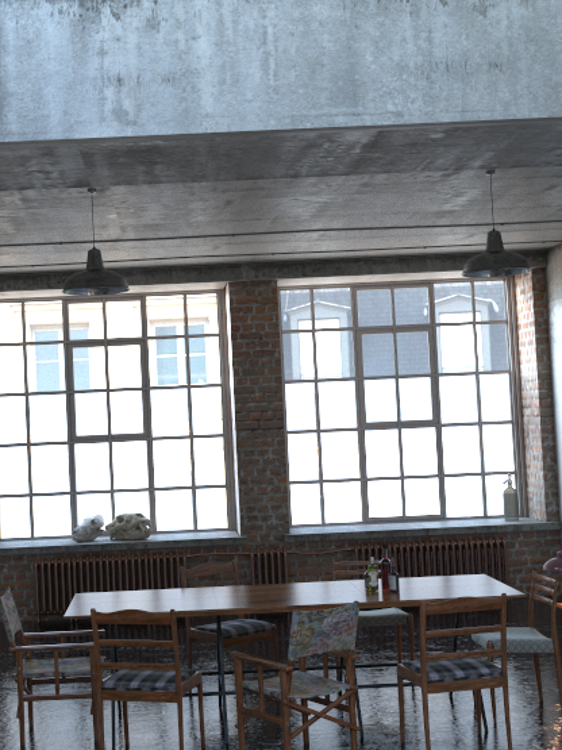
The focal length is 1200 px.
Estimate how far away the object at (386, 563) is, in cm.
858.5
